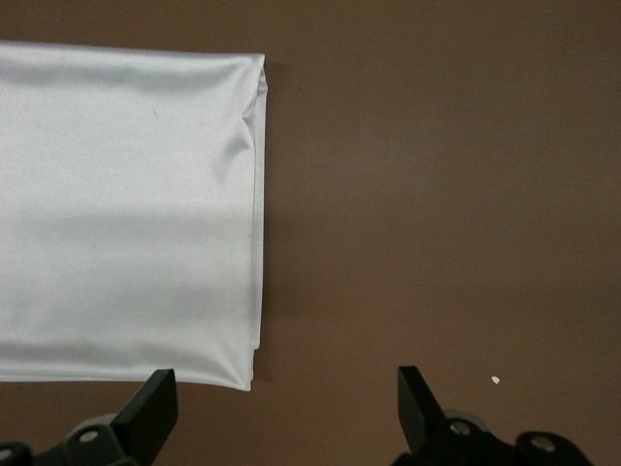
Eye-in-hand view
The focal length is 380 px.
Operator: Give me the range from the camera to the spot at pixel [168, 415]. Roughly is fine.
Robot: 14 centimetres
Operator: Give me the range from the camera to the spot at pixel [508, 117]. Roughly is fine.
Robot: 41 centimetres
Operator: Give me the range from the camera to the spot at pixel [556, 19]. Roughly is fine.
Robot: 40 centimetres
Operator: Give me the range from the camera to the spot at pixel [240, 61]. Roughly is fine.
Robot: 37 centimetres
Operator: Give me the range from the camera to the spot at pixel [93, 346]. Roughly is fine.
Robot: 40 centimetres
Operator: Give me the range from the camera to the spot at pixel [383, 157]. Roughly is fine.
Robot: 41 centimetres
